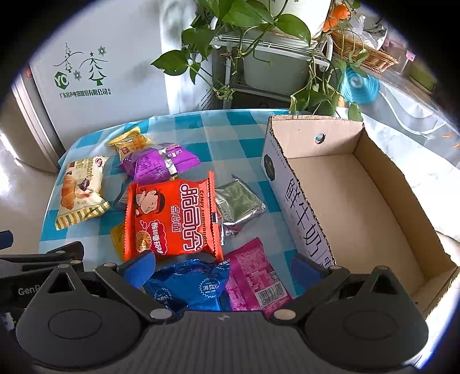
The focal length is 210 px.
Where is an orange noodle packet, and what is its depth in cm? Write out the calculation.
Pixel: (172, 218)
Endpoints: (173, 180), (173, 256)
Apparent span = 256 - 180 = 76 px
Real span ≈ 7.8 cm
Depth = focal length × real span / apparent span = 210 × 7.8 / 76 = 21.6 cm
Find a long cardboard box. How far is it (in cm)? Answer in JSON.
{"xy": [359, 184], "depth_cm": 29.5}
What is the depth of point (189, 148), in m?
0.354
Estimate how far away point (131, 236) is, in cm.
20.6
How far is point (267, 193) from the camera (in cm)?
29.1
